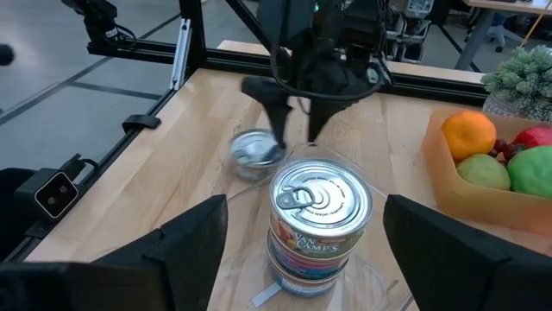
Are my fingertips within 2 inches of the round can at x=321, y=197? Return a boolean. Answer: false
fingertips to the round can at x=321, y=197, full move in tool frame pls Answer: right by 0.9 inches / down by 2.0 inches / forward by 3.9 inches
